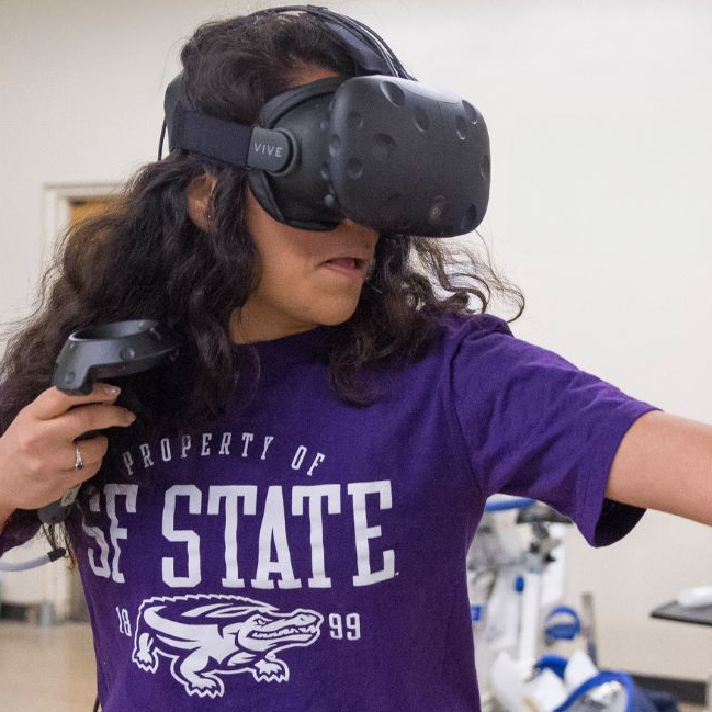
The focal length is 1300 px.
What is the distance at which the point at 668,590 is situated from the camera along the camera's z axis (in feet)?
17.2

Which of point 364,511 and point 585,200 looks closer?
point 364,511

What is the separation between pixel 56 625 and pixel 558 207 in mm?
3340

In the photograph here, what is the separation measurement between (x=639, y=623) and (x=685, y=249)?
1551 millimetres

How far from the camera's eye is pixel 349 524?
1.06m

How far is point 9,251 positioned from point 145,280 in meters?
5.93

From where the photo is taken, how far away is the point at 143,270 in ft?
3.91

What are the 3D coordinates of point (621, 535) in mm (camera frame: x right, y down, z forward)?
(208, 141, 1005)

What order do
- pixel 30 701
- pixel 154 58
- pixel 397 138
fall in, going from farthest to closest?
pixel 154 58 → pixel 30 701 → pixel 397 138

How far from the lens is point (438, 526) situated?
109 cm

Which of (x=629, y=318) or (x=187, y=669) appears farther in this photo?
(x=629, y=318)

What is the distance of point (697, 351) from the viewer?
5.21 m

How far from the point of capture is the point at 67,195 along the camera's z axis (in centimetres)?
678

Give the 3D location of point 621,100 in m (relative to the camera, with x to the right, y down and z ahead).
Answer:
(1.10, -1.05, 5.40)

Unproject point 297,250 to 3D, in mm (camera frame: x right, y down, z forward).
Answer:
(-49, -88, 1108)

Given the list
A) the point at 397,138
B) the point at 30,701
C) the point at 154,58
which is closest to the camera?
the point at 397,138

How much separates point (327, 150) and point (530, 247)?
464 centimetres

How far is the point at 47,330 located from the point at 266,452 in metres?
0.25

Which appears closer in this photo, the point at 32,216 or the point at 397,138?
the point at 397,138

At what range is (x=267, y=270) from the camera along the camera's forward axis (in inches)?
44.4

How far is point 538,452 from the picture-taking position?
100cm

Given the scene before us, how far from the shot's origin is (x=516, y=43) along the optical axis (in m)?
5.65

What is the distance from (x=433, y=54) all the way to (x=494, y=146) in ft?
1.69
